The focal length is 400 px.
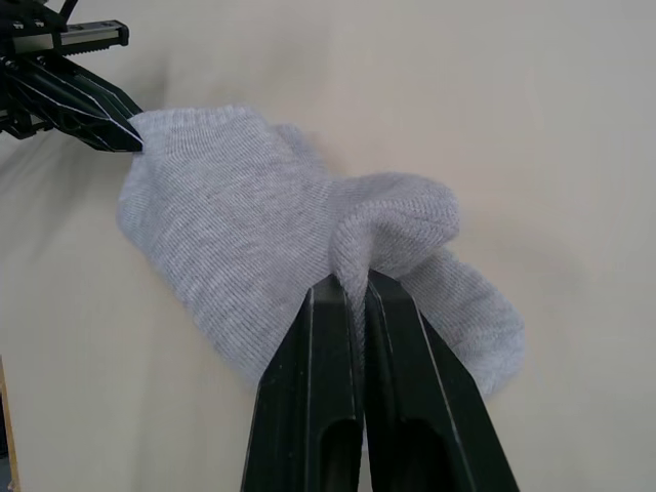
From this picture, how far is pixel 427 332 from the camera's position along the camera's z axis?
7.0cm

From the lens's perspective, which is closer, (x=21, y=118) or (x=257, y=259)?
(x=257, y=259)

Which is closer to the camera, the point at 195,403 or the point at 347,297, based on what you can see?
the point at 347,297

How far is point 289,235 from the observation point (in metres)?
0.122

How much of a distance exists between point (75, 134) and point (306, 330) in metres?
0.183

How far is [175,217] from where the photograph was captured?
0.137 metres

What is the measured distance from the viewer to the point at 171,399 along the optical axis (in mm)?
155

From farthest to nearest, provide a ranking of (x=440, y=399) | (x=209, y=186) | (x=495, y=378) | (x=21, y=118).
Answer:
(x=21, y=118) > (x=209, y=186) > (x=495, y=378) > (x=440, y=399)

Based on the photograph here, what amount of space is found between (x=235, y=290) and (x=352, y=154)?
88mm

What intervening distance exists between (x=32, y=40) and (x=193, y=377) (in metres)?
0.168

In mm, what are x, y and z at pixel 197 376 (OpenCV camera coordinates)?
(-49, 49, 149)

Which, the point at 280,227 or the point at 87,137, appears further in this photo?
the point at 87,137

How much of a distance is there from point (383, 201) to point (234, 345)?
0.056 metres

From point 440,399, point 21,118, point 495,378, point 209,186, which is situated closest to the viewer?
point 440,399

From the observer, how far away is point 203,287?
0.119 m

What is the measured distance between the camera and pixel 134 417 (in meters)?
0.161

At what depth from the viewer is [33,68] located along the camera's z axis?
0.183 m

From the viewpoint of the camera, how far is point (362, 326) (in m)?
0.078

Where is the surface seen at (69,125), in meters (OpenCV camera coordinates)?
(-0.123, -0.056, 0.189)

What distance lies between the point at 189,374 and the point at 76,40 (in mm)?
170

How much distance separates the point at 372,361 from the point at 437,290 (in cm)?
4.0

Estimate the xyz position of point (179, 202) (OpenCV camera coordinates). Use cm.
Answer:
(-5.2, -1.5, 14.0)

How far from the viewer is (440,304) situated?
0.103m
